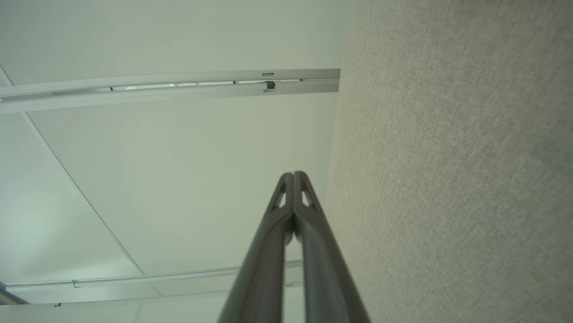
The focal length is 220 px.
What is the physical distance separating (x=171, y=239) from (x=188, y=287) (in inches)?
16.66

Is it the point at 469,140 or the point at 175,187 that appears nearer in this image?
the point at 469,140

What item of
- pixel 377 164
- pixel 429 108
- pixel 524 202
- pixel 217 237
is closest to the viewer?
pixel 524 202

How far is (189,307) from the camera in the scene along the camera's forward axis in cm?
125.8

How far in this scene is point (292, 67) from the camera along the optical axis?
26.69 inches

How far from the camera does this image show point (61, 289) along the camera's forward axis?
3.923 feet

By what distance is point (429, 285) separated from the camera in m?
0.182

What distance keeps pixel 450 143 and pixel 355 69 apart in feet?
0.649

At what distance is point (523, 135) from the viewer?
0.348 ft

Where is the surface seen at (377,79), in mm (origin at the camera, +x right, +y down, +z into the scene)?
(102, -91, 244)

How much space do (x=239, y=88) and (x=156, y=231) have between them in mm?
770

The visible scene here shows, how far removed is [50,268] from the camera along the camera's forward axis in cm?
109.9

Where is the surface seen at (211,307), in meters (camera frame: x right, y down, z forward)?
(-0.423, 0.840, 1.252)

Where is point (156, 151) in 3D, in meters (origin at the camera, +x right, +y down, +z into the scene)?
(-0.458, -0.032, 0.784)

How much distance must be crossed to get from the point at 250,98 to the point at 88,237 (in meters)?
0.996

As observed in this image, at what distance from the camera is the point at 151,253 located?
3.557ft

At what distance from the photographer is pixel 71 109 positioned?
0.673m

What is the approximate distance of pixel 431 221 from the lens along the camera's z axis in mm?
174

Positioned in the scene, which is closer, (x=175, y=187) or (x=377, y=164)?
(x=377, y=164)

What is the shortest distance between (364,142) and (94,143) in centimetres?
88.4

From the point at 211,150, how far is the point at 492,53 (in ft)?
2.593

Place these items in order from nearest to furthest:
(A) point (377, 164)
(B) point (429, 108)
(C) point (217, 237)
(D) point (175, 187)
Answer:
(B) point (429, 108) → (A) point (377, 164) → (D) point (175, 187) → (C) point (217, 237)

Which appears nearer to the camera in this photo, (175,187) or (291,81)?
(291,81)
